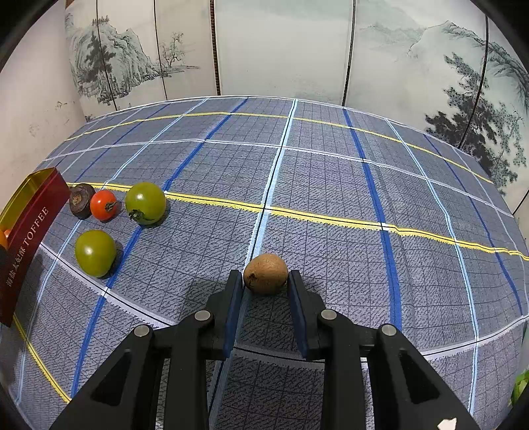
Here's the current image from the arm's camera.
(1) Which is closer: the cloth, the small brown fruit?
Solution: the small brown fruit
